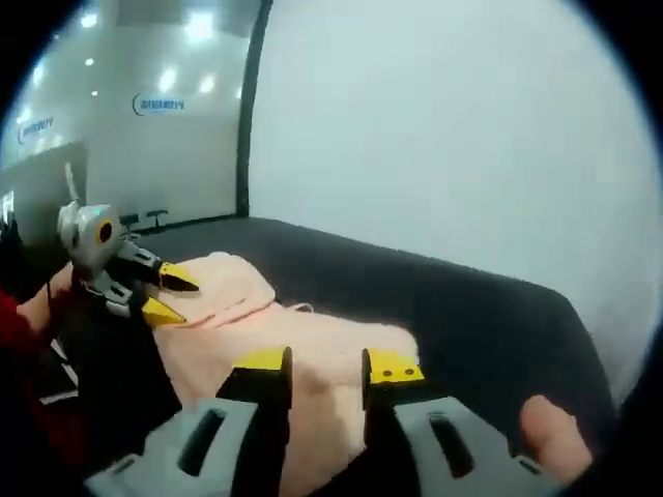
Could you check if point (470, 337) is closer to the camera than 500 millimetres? yes
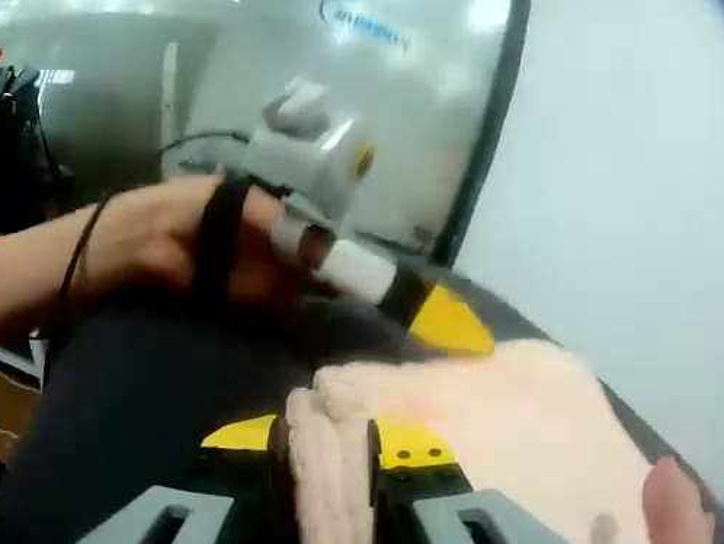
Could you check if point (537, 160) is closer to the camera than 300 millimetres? no
